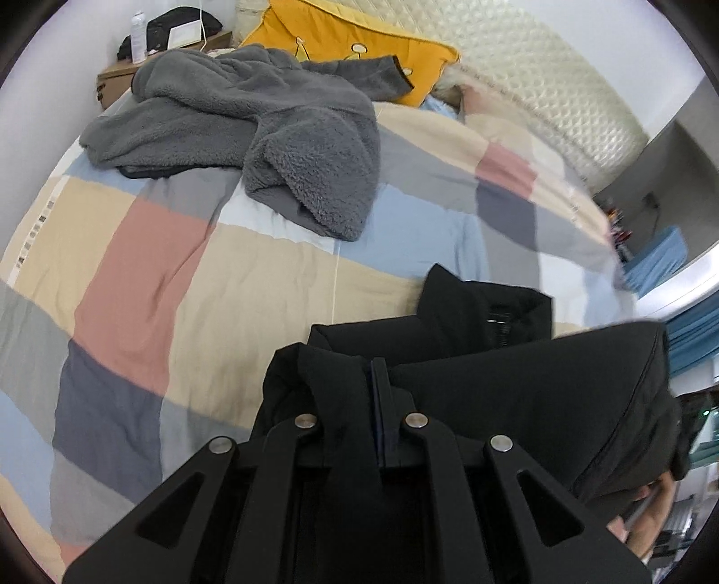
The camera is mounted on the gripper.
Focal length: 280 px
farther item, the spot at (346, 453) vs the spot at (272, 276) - The spot at (272, 276)
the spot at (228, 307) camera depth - 29.6 centimeters
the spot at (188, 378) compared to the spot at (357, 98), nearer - The spot at (188, 378)
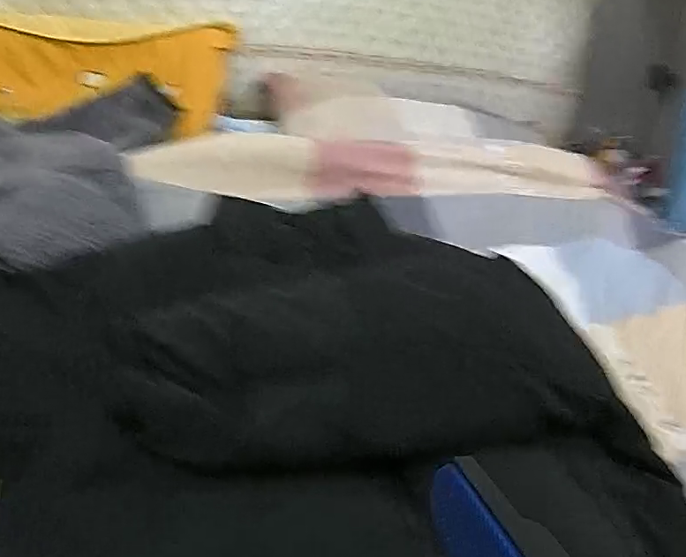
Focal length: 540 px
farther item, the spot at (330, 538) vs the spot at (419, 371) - The spot at (419, 371)
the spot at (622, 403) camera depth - 46.2 centimeters
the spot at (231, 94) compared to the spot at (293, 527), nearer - The spot at (293, 527)
